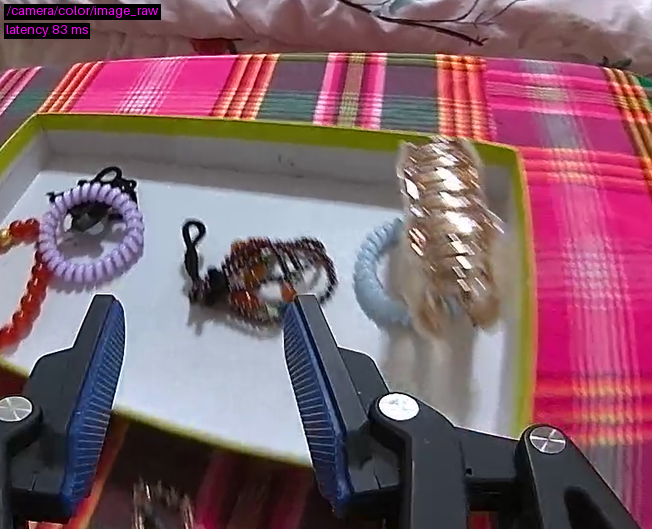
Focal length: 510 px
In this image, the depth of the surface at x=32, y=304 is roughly 21.6 cm.
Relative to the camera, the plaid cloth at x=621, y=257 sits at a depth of 22.9 cm.
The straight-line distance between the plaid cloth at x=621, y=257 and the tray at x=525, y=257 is 7.8 cm.
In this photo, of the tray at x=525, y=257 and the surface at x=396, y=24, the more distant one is the surface at x=396, y=24.
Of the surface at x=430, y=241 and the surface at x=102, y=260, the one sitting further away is the surface at x=102, y=260.
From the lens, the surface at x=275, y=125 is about 24.7 cm away.
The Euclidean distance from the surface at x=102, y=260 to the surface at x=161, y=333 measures 4.9 cm.
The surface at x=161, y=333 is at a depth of 21.4 cm.
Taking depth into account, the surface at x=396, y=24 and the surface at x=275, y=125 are 36.5 cm apart.
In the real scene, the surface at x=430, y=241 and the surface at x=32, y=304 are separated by 18.1 cm, point to point.
